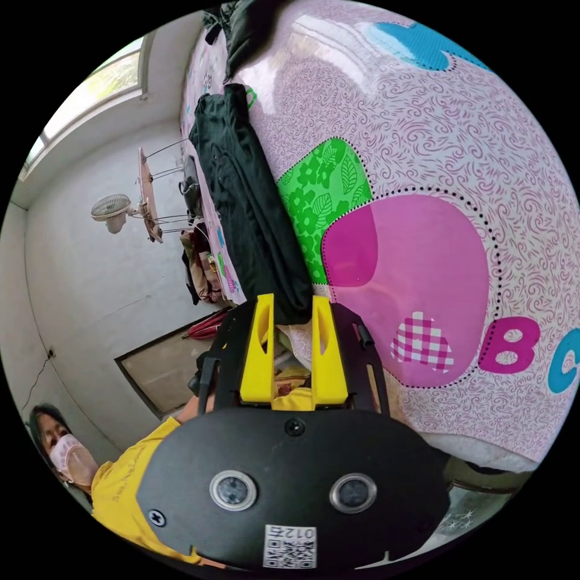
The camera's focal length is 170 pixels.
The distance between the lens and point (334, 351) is 7.6 cm.
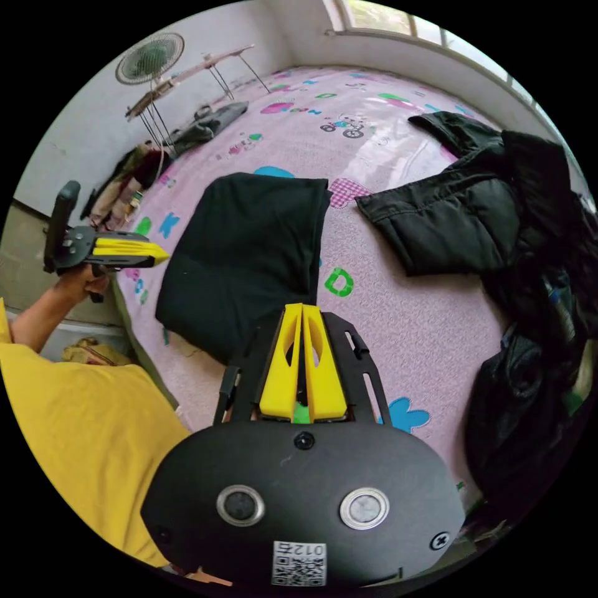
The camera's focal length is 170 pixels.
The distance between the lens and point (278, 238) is 21.0 cm.
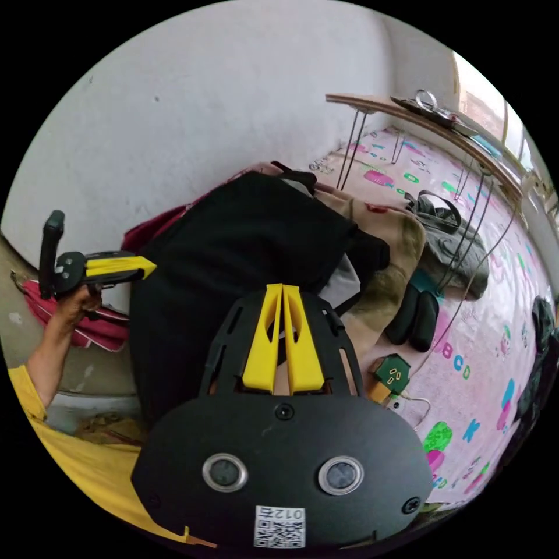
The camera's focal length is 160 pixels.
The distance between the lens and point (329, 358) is 6.6 cm.
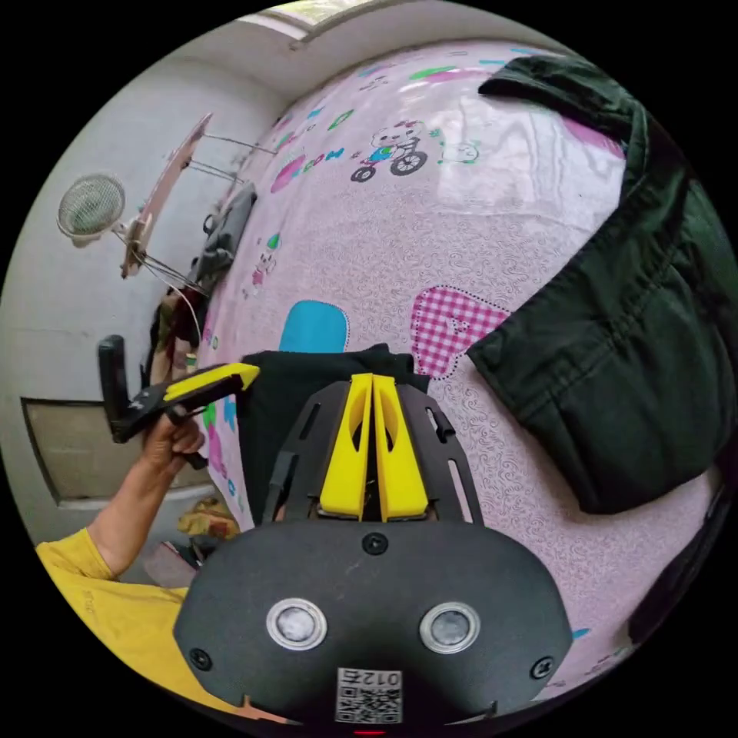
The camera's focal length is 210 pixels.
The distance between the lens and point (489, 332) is 13.0 cm.
